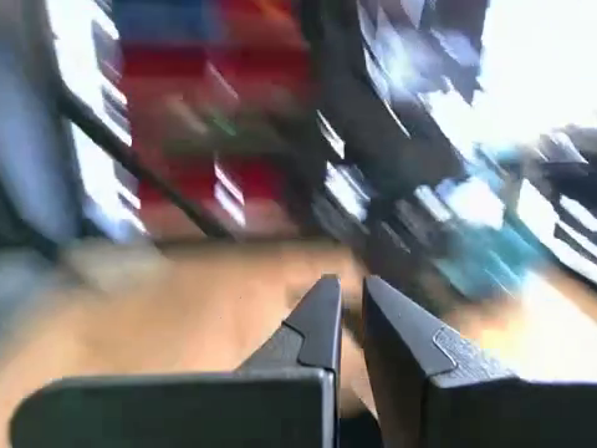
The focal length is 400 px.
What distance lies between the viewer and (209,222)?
0.67m

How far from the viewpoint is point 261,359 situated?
0.06 metres

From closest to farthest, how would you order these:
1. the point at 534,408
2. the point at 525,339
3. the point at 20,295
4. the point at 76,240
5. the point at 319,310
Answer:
the point at 534,408 → the point at 319,310 → the point at 525,339 → the point at 20,295 → the point at 76,240

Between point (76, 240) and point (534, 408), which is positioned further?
point (76, 240)

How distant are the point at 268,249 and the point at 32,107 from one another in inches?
14.80

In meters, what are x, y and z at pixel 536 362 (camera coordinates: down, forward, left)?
(0.137, 0.383, -0.236)

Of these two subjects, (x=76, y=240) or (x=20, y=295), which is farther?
(x=76, y=240)

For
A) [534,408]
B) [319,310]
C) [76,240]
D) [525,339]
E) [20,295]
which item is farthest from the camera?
[76,240]

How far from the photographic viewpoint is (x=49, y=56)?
55.6cm

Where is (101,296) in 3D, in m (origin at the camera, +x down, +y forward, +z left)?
(0.089, 0.504, 0.239)

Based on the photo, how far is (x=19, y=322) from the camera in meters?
0.45

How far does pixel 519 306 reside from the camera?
0.47 metres

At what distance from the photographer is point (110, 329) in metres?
0.44

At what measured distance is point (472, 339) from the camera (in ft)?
1.37

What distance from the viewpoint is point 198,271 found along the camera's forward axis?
1.834ft

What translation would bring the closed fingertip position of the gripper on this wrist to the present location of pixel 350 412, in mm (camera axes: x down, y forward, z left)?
(135, 218, -25)

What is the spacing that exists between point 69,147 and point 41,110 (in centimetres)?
5.7

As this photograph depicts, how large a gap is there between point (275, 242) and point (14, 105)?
403mm

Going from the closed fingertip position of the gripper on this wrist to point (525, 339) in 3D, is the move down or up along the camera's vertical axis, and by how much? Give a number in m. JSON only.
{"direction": "down", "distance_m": 0.105}

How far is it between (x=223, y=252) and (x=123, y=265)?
0.14m

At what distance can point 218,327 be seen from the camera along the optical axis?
0.44m

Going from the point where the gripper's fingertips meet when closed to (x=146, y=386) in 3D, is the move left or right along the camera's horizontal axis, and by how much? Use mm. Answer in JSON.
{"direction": "left", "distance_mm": 30}

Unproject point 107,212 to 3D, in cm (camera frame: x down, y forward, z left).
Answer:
(-1.9, 65.5, 30.1)

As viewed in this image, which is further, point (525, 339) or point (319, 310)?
point (525, 339)

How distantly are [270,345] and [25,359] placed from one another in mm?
435

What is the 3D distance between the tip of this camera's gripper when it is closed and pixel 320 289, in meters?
0.02

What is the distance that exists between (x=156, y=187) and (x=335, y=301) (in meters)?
0.60
